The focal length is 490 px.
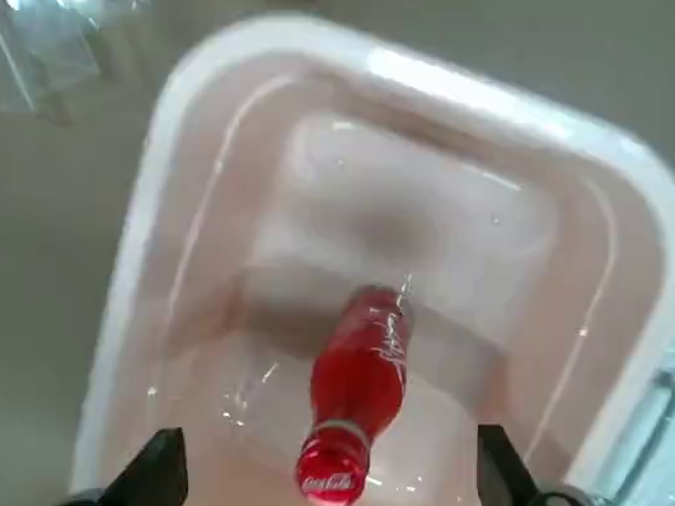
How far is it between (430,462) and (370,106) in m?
0.270

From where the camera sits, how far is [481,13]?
30.9 cm

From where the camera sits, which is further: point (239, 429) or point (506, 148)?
point (239, 429)

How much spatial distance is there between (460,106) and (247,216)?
184mm

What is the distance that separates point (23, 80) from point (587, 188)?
39.9 cm

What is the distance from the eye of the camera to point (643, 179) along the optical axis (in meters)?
0.184

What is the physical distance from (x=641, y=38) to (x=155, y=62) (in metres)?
0.325

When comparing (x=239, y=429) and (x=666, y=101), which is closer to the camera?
(x=666, y=101)

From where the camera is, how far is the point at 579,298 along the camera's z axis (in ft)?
0.857

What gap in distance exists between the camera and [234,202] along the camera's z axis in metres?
0.308

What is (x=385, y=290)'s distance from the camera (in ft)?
1.171

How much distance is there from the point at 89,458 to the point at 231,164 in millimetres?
174

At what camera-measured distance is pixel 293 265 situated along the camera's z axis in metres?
0.367

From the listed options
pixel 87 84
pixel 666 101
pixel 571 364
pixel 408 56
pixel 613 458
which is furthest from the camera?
pixel 87 84

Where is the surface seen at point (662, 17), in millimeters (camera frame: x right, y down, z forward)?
(199, -144, 290)

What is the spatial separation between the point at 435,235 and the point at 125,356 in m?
0.207

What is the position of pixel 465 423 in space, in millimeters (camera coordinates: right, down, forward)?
(96, 128, 363)

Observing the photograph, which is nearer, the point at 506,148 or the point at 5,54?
the point at 506,148

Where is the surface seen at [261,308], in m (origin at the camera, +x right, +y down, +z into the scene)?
(-0.058, 0.042, 0.379)

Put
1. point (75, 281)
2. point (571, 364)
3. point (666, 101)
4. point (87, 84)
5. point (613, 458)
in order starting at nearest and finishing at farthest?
point (571, 364) → point (666, 101) → point (613, 458) → point (87, 84) → point (75, 281)

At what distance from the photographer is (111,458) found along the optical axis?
0.275 metres

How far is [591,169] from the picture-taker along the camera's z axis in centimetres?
19.8

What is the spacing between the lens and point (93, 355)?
1.389ft
